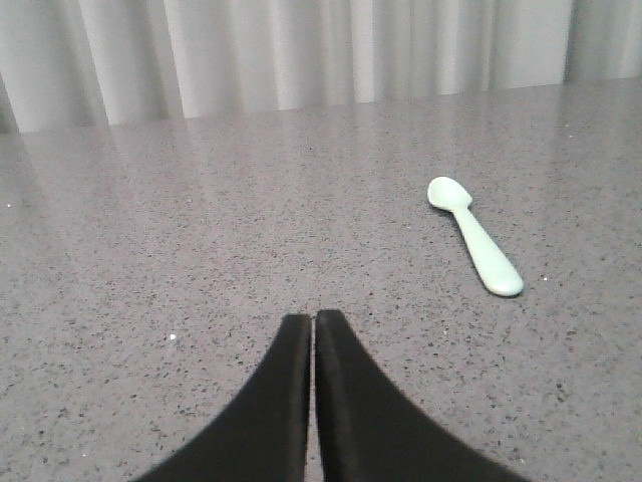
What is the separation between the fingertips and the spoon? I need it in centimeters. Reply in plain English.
Around 30.8 centimetres, I'd say.

